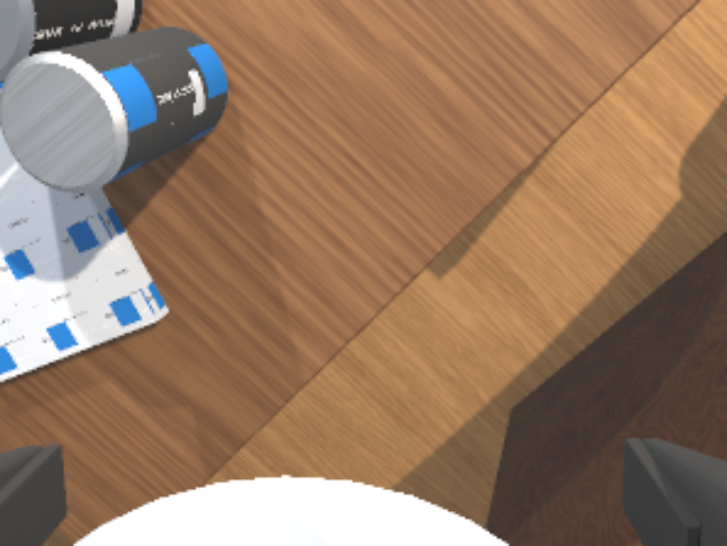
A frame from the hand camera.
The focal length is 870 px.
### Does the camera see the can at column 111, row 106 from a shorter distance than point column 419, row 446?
Yep

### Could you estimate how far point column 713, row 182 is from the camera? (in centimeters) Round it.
113 cm

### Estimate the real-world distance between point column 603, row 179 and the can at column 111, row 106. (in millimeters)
887 mm

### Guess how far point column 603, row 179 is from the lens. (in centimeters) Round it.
117 cm

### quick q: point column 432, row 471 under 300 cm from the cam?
Yep

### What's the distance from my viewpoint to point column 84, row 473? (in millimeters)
648 mm

